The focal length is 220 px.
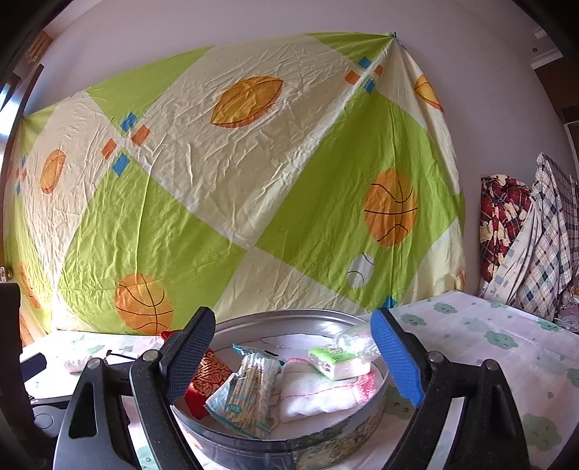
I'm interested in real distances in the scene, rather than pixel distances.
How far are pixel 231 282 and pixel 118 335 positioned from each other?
338 mm

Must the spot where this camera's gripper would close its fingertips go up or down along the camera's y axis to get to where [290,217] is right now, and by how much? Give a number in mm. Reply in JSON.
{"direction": "up", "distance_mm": 95}

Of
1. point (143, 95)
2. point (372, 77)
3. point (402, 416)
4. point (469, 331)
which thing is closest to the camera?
point (402, 416)

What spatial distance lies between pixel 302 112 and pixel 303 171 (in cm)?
12.8

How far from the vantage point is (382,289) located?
1.480ft

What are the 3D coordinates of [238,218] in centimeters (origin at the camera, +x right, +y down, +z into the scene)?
(-9.6, -5.5, 38.7)

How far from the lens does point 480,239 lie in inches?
18.72

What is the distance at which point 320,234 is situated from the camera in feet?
1.419

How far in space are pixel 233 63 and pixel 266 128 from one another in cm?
19.9

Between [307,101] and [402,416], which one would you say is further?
[307,101]

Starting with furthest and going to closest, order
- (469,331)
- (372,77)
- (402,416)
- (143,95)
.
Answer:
(372,77)
(143,95)
(469,331)
(402,416)

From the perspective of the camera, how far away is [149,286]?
37.1 cm

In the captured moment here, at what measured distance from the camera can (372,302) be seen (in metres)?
0.451

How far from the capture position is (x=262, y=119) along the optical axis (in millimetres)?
371

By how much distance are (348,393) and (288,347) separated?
195 millimetres

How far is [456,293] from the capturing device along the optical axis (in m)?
0.439

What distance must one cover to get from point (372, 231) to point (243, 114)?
0.348 metres

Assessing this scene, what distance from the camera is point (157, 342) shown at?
0.386 metres

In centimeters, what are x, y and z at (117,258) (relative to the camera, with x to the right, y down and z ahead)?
(-35.6, 2.0, 35.1)

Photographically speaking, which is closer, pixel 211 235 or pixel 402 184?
pixel 211 235

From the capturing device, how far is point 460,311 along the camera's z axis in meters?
0.346

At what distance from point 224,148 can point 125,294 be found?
1.184 ft

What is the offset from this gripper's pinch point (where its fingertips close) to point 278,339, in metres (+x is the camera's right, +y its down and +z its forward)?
(-0.026, 0.122, 0.238)

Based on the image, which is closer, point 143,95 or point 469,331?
point 469,331

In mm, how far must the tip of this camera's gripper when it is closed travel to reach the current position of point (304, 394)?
132

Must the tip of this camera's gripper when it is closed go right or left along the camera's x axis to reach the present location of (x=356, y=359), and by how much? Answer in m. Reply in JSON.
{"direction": "right", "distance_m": 0.069}

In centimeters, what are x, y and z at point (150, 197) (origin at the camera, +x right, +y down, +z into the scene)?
(-26.9, -9.8, 35.2)
